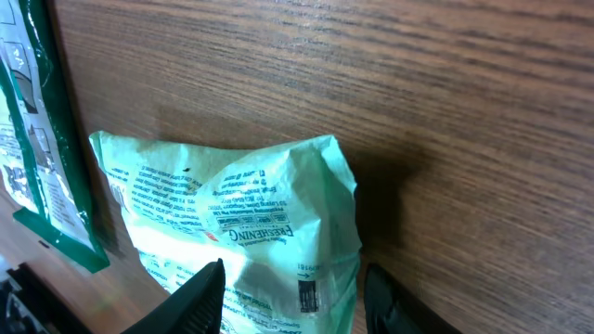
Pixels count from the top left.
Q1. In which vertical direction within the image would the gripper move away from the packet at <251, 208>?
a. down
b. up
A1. a. down

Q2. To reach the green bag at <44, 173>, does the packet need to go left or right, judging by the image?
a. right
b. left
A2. b. left

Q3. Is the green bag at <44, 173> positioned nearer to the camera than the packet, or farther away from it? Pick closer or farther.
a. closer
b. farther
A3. b. farther

